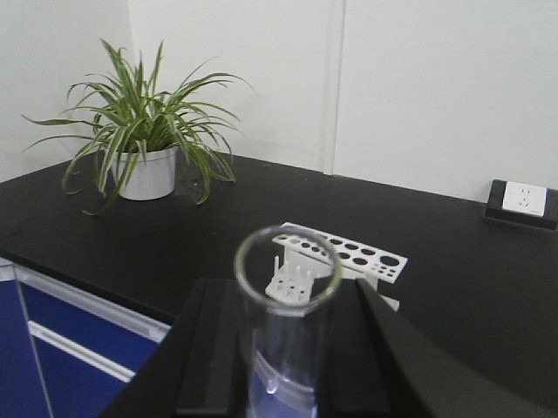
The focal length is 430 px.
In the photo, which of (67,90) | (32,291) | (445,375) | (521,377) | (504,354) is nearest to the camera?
(445,375)

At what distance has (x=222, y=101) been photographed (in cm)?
136.8

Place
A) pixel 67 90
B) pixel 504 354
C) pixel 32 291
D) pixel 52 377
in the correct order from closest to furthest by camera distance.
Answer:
pixel 504 354 → pixel 32 291 → pixel 52 377 → pixel 67 90

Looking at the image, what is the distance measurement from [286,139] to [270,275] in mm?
1222

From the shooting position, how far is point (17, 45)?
43.76 inches

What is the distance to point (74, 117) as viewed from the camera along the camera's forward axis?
1.30m

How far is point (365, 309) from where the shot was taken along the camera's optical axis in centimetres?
10.0

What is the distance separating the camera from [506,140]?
3.407 ft

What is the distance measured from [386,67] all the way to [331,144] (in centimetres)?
25.8

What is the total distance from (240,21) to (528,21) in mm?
729

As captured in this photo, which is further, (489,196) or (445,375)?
(489,196)

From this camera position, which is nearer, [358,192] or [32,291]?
[32,291]

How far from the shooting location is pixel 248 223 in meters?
0.97

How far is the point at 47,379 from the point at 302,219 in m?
0.72

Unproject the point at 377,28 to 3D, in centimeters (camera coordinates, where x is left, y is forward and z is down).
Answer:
(-24.5, 108.3, -41.5)

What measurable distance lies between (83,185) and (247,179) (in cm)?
43.4

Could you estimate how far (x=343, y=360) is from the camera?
85 mm

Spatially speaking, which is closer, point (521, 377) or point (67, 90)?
point (521, 377)

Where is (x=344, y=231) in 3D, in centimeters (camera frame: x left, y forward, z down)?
(-14.5, 95.0, 8.1)

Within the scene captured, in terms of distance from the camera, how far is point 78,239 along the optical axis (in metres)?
0.89

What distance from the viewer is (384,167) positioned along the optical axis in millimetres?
1202

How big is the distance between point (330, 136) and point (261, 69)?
0.28 m

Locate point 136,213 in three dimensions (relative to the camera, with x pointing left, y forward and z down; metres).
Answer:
(0.331, 1.005, 0.045)
